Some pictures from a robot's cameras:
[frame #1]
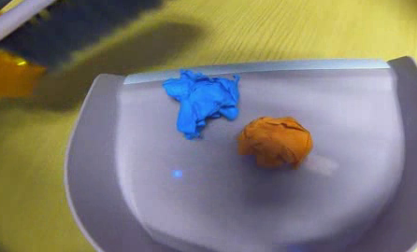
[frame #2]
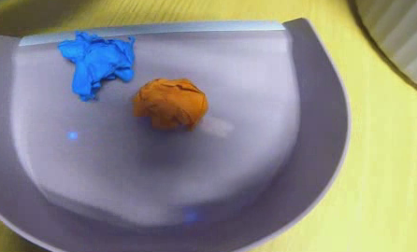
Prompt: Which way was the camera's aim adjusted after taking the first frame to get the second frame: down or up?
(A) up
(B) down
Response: B

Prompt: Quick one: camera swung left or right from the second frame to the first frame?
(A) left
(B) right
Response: A

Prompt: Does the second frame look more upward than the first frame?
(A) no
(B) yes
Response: A

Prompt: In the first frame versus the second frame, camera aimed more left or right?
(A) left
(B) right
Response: A

